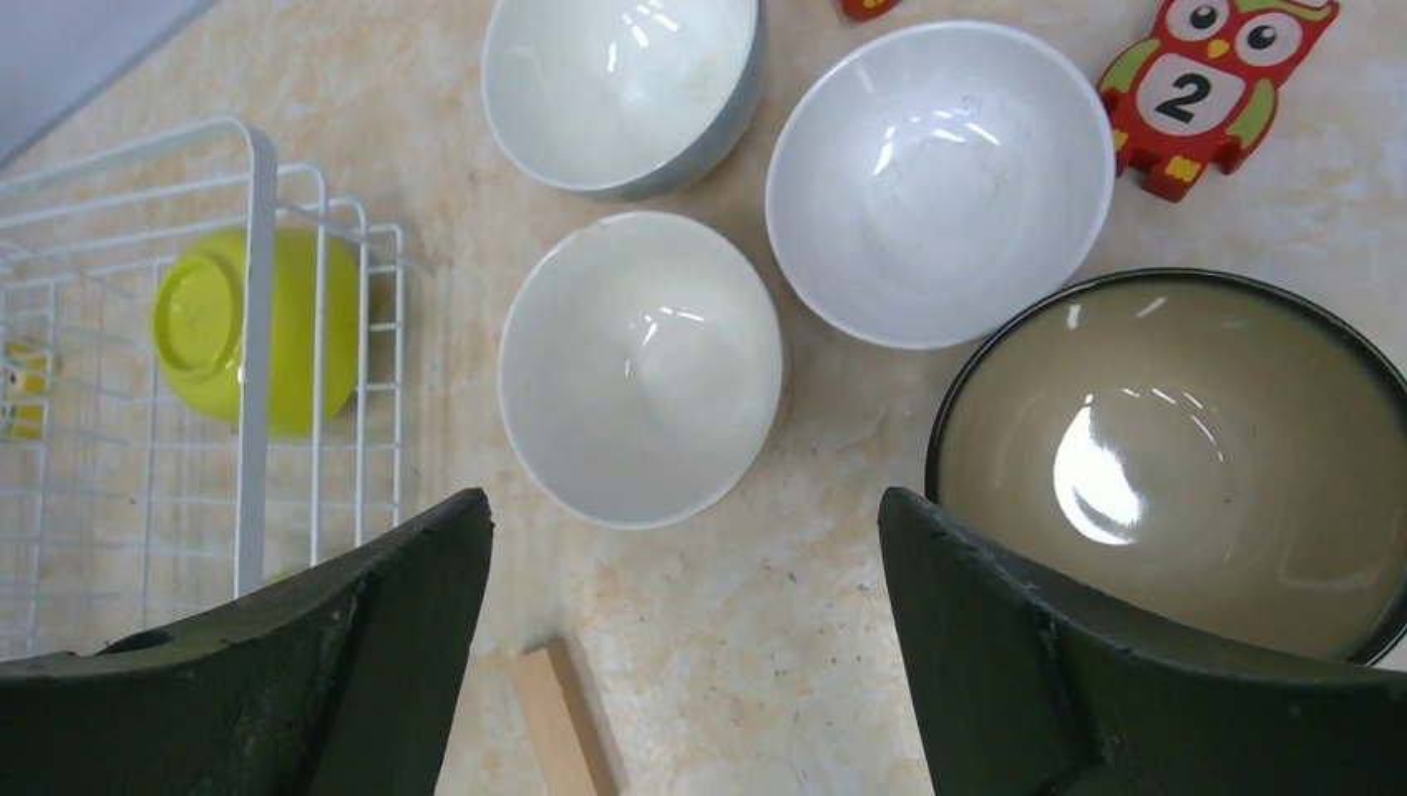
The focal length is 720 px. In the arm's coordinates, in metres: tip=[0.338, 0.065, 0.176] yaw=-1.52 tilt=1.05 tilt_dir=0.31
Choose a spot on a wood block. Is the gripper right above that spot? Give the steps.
Wood block: at (545, 679)
Where the gripper would land: (846, 498)
Error right in the image ~ -0.136 m
Error up in the image ~ -0.083 m
Image right, in the arm's axes = (cos(yaw), sin(yaw)) = (cos(-1.52), sin(-1.52)) = (0.051, -0.999)
Image up, in the arm's axes = (-sin(yaw), cos(yaw)) = (0.999, 0.051)
Move = error right * image right + error up * image up = -0.136 * (0.051, -0.999) + (-0.083) * (0.999, 0.051) = (-0.090, 0.132) m
Goal = tip + move = (0.338, 0.065) + (-0.090, 0.132) = (0.248, 0.197) m
Distance to move = sqrt((-0.090)**2 + 0.132**2) = 0.160 m
Lined up (within 0.02 m)? 0.160 >= 0.02, so no
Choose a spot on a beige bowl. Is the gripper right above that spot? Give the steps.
Beige bowl: at (1170, 443)
Where the gripper would land: (846, 498)
Error right in the image ~ 0.115 m
Error up in the image ~ 0.020 m
Image right, in the arm's axes = (cos(yaw), sin(yaw)) = (cos(-1.52), sin(-1.52)) = (0.051, -0.999)
Image up, in the arm's axes = (-sin(yaw), cos(yaw)) = (0.999, 0.051)
Move = error right * image right + error up * image up = 0.115 * (0.051, -0.999) + 0.020 * (0.999, 0.051) = (0.026, -0.114) m
Goal = tip + move = (0.338, 0.065) + (0.026, -0.114) = (0.364, -0.049) m
Distance to move = sqrt(0.026**2 + (-0.114)**2) = 0.117 m
Lined up (within 0.02 m)? 0.117 >= 0.02, so no
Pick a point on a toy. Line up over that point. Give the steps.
Toy: at (1188, 87)
Where the gripper would land: (846, 498)
Error right in the image ~ 0.124 m
Error up in the image ~ 0.140 m
Image right, in the arm's axes = (cos(yaw), sin(yaw)) = (cos(-1.52), sin(-1.52)) = (0.051, -0.999)
Image up, in the arm's axes = (-sin(yaw), cos(yaw)) = (0.999, 0.051)
Move = error right * image right + error up * image up = 0.124 * (0.051, -0.999) + 0.140 * (0.999, 0.051) = (0.146, -0.117) m
Goal = tip + move = (0.338, 0.065) + (0.146, -0.117) = (0.484, -0.052) m
Distance to move = sqrt(0.146**2 + (-0.117)**2) = 0.187 m
Lined up before the move (within 0.02 m)? 0.187 >= 0.02, so no
